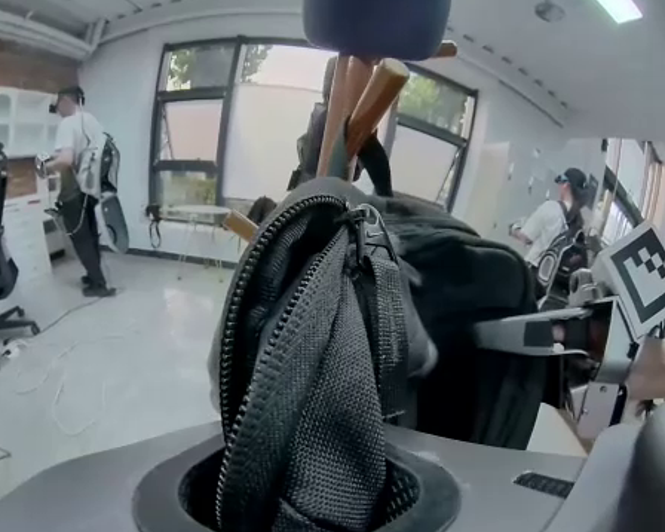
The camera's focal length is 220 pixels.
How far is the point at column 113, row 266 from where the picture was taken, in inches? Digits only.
66.0
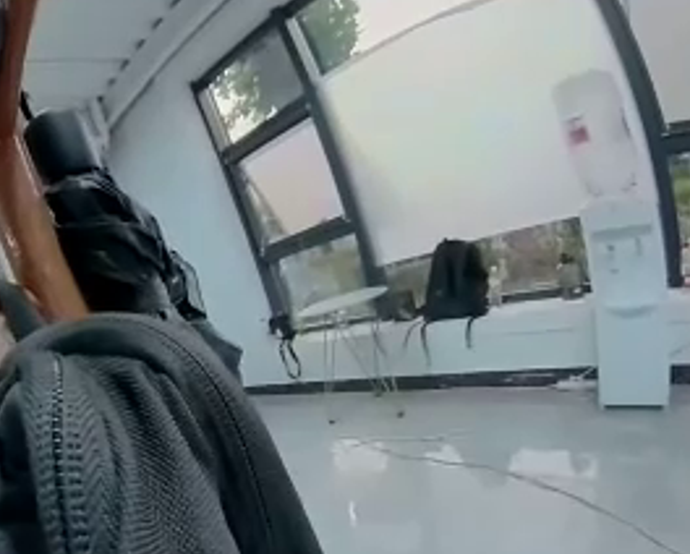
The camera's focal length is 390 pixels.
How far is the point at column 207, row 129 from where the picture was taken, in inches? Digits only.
116.6
